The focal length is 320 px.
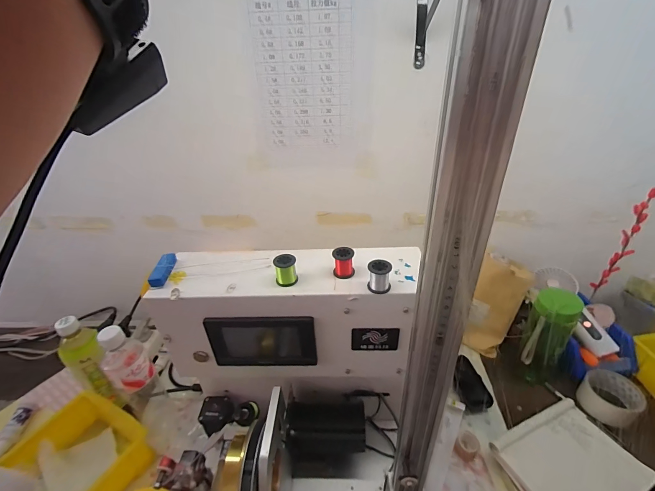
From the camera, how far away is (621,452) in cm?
50.9

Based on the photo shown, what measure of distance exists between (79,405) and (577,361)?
3.032ft

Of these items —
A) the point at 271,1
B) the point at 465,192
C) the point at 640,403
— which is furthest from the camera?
the point at 640,403

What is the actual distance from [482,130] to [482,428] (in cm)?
58.7

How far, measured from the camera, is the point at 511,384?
651 mm

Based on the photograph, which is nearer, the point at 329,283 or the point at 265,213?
the point at 329,283

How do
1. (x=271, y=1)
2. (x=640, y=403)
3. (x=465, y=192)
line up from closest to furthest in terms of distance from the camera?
1. (x=465, y=192)
2. (x=271, y=1)
3. (x=640, y=403)

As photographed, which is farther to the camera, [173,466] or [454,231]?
[173,466]

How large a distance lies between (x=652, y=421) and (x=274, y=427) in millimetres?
610

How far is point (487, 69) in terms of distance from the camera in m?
0.163

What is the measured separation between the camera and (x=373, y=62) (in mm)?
516

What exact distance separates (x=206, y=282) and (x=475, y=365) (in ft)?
1.870

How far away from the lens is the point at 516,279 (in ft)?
2.067

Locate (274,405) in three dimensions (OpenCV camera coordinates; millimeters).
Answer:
(-68, 202, 403)

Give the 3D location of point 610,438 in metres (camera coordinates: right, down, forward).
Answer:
(0.466, 0.319, 0.525)

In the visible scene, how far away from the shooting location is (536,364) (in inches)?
25.28

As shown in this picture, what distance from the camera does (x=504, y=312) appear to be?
2.167ft

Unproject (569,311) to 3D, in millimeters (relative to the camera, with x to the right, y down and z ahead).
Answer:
(399, 109, 525)

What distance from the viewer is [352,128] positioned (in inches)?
22.51

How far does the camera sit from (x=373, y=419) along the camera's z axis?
571 millimetres

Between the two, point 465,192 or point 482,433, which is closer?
point 465,192

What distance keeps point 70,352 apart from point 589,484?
882 millimetres

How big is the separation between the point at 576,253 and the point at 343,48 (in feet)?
2.107
